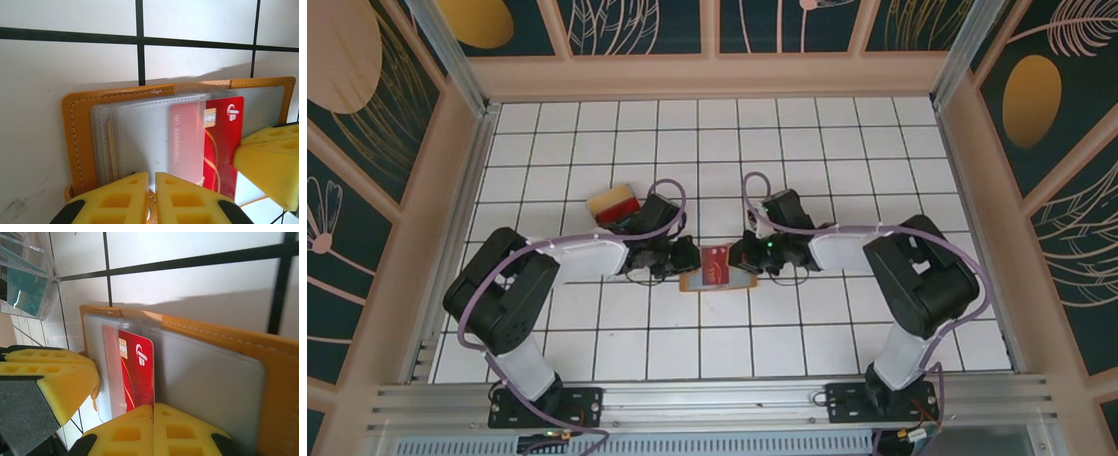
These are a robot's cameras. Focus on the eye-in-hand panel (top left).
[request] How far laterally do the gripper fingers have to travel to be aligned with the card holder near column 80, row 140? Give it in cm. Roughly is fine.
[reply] Left 3 cm
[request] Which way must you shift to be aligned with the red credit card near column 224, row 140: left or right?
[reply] Right
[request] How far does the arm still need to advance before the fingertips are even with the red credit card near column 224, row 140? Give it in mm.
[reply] 26 mm
